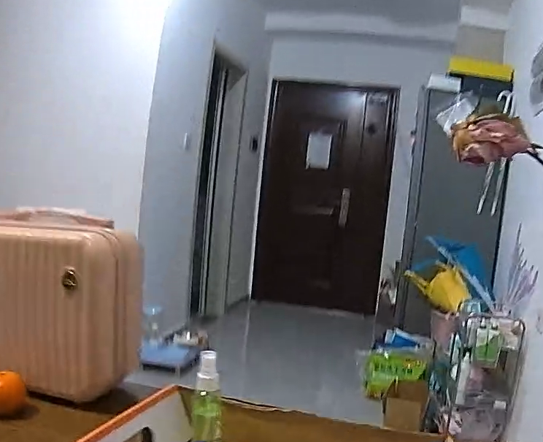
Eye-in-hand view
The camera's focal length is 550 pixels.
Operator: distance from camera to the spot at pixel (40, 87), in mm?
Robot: 3139
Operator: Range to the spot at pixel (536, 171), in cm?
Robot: 221.3
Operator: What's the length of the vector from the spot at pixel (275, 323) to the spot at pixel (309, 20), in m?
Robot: 2.725
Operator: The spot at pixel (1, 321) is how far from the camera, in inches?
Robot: 27.5
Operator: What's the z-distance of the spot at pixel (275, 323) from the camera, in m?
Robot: 4.437
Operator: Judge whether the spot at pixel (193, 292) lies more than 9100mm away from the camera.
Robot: no
